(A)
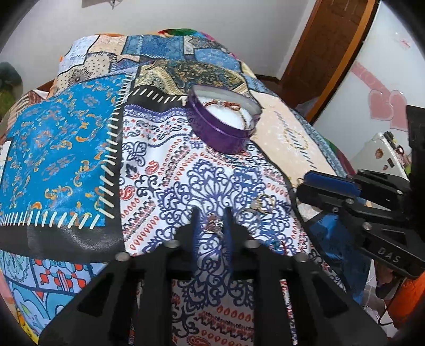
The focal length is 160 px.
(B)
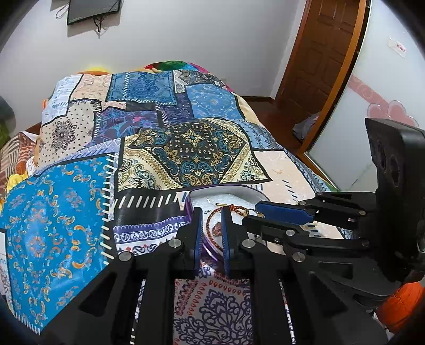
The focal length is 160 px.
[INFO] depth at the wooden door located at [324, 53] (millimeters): 1079
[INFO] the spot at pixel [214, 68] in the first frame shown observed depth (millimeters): 300
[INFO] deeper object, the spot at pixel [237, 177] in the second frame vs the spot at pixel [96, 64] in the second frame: spot at pixel [96, 64] in the second frame
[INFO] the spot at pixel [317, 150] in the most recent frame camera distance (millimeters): 1087
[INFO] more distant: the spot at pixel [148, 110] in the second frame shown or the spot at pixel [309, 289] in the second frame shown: spot at pixel [148, 110] in the second frame shown
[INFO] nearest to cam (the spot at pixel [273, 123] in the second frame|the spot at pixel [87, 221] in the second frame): spot at pixel [87, 221] in the second frame
